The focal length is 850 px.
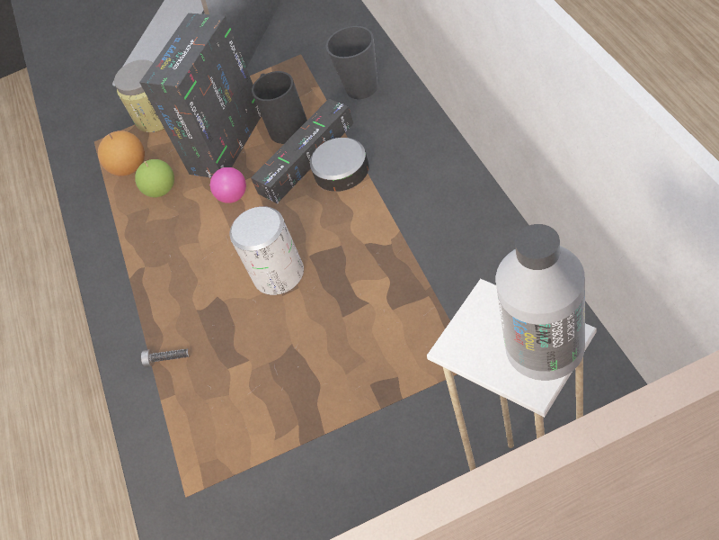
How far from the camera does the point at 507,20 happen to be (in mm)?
1307

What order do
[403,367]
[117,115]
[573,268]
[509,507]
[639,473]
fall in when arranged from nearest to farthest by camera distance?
1. [509,507]
2. [639,473]
3. [573,268]
4. [403,367]
5. [117,115]

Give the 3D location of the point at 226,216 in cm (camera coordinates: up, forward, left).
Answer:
(8.1, 128.9, 20.1)

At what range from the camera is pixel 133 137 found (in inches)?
53.56

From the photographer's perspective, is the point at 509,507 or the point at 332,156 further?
the point at 332,156

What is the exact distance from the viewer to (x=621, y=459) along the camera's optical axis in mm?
472

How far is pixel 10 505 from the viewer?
5.918 ft

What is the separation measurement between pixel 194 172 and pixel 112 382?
0.37m

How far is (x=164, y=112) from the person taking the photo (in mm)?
1247

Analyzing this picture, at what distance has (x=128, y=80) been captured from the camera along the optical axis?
1.38 meters

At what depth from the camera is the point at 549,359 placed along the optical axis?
25.37 inches

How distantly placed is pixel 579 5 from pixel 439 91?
0.74 m

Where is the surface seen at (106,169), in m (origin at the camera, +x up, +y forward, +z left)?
(0.160, 1.363, 0.405)

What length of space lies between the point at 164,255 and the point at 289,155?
0.24 metres

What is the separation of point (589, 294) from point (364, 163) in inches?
20.32

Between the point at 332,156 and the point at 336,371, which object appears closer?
the point at 336,371

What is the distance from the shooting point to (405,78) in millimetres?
1389

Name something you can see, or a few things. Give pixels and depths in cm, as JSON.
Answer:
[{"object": "can", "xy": [339, 164], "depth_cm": 125.5}, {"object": "ball", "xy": [227, 184], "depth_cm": 126.2}, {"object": "bottle", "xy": [542, 305], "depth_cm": 59.3}, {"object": "bolt", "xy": [153, 357], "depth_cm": 114.2}]
